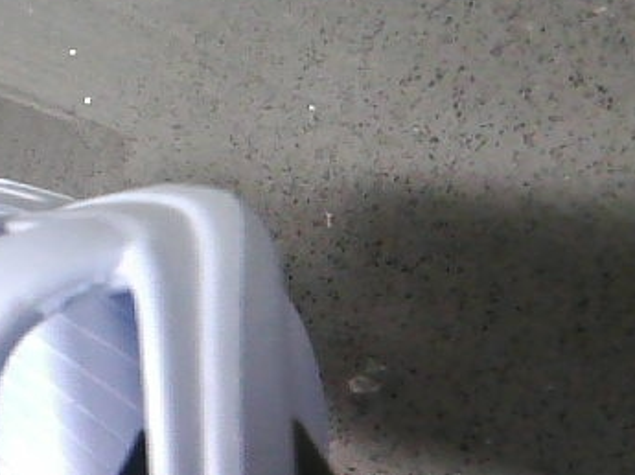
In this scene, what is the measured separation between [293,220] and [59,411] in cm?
28.3

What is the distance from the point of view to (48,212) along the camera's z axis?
134 mm

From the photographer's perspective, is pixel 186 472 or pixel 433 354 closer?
pixel 186 472

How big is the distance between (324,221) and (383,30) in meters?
0.10

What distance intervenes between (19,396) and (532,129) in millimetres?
236

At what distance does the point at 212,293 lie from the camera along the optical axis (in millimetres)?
97

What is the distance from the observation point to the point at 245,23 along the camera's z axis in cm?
55.2

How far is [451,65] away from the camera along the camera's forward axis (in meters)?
0.40

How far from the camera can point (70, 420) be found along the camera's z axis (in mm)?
177

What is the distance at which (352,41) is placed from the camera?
0.46m

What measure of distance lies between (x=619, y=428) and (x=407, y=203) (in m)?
0.14

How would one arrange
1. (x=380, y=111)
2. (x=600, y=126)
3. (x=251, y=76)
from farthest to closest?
(x=251, y=76), (x=380, y=111), (x=600, y=126)

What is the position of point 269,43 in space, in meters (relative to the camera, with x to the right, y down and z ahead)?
(-0.028, -0.111, 0.522)

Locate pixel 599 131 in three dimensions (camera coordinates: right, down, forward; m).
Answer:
(0.097, -0.037, 0.335)

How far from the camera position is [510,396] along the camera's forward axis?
0.33 metres

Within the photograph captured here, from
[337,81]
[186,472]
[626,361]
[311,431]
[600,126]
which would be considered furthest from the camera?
[337,81]

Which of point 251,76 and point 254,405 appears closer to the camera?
point 254,405

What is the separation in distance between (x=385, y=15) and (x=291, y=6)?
8.7 cm

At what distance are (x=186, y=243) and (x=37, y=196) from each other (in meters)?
0.14

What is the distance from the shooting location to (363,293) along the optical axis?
0.40m

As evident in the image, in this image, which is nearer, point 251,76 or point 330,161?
point 330,161

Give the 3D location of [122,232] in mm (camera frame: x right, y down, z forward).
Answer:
(-24, -1, 108)

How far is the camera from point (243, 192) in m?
0.50
